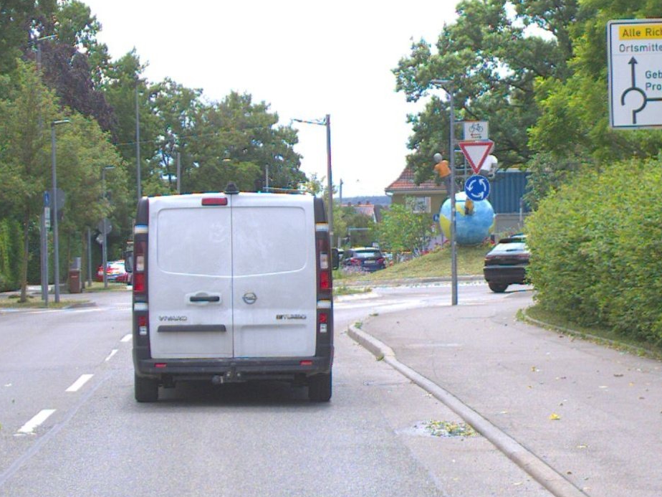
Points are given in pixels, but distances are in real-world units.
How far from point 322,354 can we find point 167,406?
1.42 metres

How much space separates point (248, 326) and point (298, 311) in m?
0.47

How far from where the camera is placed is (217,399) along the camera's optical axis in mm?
22152

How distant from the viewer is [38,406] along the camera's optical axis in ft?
70.7

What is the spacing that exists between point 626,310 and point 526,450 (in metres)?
18.3

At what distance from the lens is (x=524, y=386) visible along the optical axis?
23016mm

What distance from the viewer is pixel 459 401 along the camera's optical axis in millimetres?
21850

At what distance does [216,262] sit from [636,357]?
6884 mm

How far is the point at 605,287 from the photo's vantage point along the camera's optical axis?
35615mm

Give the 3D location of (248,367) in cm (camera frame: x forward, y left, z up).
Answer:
(2154, 73, -104)

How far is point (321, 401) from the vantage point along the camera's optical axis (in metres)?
21.7

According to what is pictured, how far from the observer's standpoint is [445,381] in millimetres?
24716

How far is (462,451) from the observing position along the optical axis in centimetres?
1703

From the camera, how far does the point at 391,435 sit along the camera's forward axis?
1838 centimetres

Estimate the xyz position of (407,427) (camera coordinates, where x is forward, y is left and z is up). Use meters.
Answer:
(19.13, -0.60, -1.38)

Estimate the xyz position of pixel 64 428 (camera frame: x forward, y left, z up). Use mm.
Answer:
(18831, 2051, -1374)

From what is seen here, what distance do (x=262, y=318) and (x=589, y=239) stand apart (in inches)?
637

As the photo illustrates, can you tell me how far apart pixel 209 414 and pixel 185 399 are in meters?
1.92
